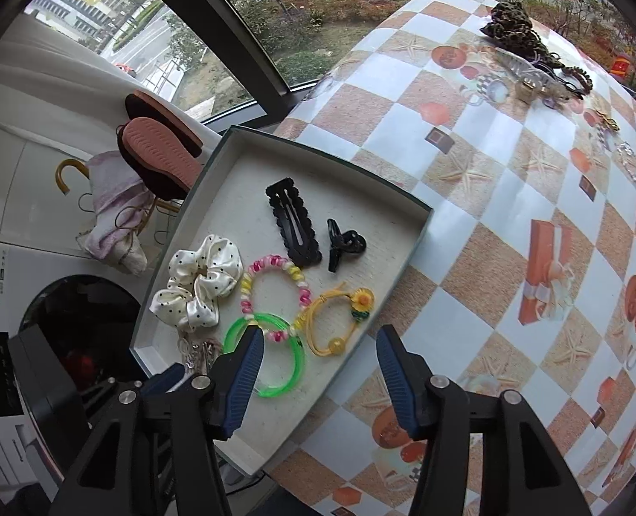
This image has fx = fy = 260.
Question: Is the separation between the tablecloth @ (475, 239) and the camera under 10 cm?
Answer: No

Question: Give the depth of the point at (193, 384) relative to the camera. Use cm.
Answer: 7 cm

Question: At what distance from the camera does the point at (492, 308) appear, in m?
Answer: 0.18 m

